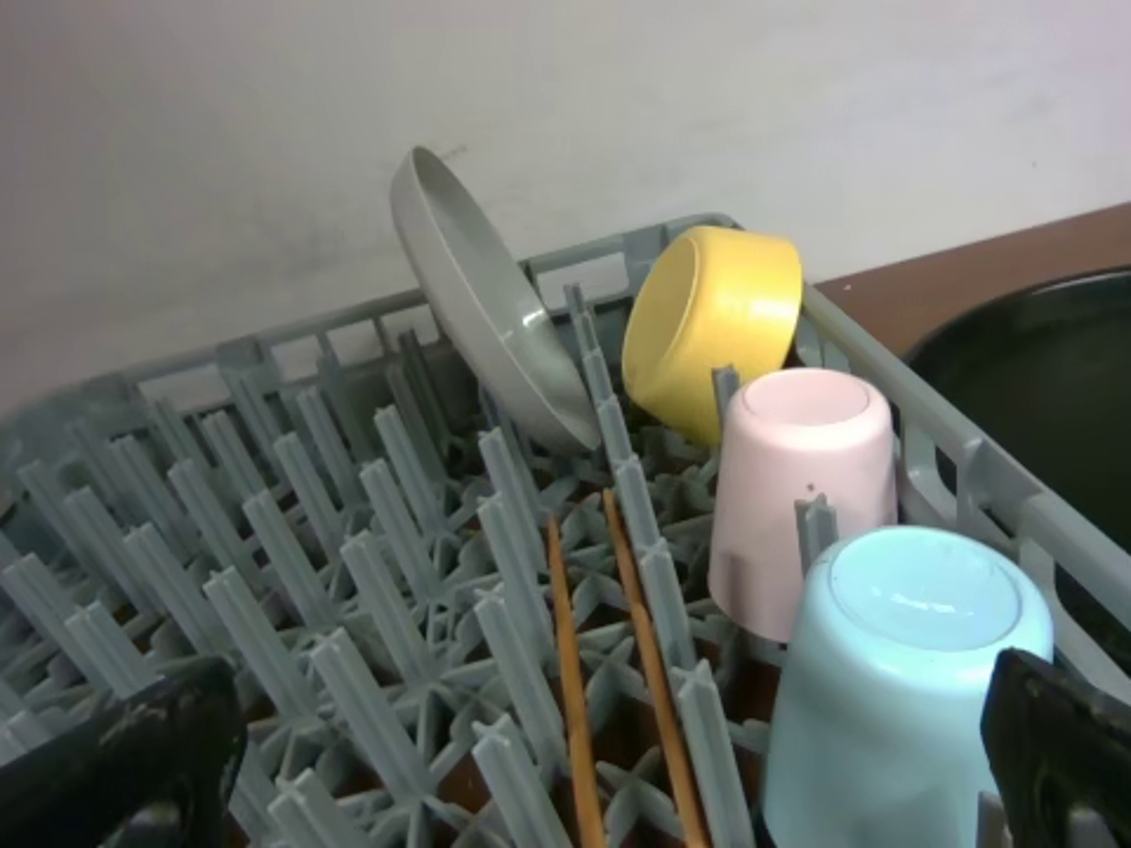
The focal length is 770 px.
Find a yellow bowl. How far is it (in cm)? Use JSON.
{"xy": [719, 295], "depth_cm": 35.4}
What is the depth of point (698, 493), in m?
0.382
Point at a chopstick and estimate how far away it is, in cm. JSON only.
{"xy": [578, 726], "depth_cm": 27.4}
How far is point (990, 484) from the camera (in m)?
0.235
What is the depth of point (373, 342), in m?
0.527
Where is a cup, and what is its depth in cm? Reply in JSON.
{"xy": [917, 604], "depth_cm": 18.1}
